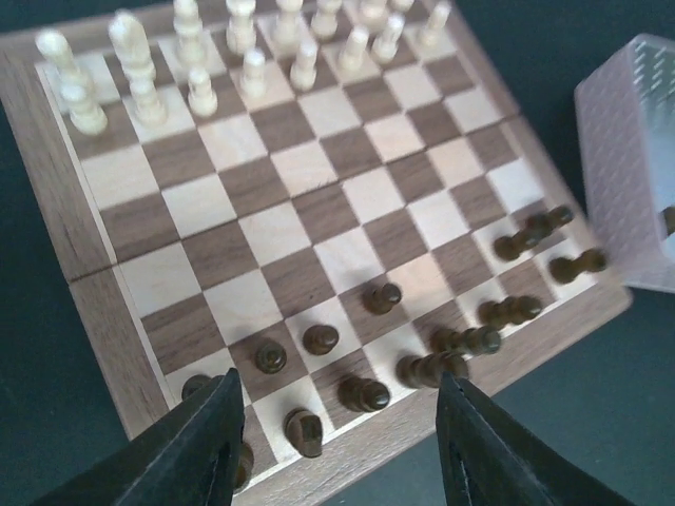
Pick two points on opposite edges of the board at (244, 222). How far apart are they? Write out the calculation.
Actual size ≈ 29.0 cm
Opposite edges: (81, 315), (499, 79)
Size in the image = √((499 - 81)² + (315 - 79)²) = 480 px
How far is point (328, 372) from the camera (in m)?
0.21
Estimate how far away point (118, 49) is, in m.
0.20
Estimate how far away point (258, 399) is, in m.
0.20
